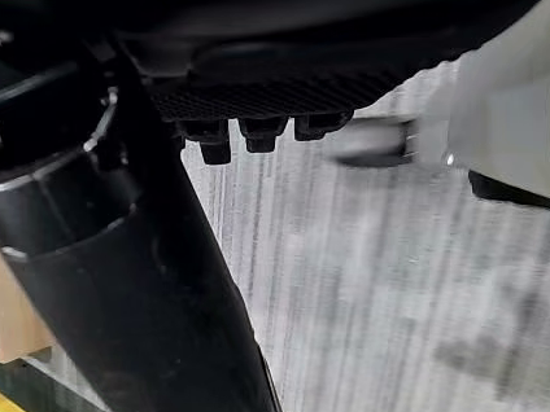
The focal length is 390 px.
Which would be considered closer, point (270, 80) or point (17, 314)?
point (270, 80)

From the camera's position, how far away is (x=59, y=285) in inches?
2.58

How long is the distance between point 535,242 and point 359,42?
607 millimetres

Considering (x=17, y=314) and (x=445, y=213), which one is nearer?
(x=445, y=213)

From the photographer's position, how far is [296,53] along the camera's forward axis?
0.222 ft

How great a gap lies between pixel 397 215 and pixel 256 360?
1.856 ft

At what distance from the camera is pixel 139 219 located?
0.066 metres

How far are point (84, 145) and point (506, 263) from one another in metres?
0.634

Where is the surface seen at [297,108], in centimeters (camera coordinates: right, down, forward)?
(0.4, -2.1, 8.9)

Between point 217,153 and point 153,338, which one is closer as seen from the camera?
point 153,338

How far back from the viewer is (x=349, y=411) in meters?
0.685

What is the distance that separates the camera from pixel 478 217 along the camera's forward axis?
591 mm

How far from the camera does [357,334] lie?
2.191 ft

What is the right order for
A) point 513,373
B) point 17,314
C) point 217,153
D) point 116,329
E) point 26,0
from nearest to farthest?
point 26,0 → point 116,329 → point 217,153 → point 513,373 → point 17,314

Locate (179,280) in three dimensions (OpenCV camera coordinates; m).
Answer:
(-0.018, 0.014, 0.072)

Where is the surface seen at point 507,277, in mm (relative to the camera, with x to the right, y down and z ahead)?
(318, 102, 584)

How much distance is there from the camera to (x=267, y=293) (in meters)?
0.737

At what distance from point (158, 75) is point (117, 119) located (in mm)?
13

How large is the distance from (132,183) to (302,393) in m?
0.754

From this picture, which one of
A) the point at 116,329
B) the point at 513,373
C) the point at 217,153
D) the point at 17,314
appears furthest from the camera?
the point at 17,314

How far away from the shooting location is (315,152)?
675 mm

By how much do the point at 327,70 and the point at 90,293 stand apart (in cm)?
5.8

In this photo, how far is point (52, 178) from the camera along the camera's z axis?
58 mm
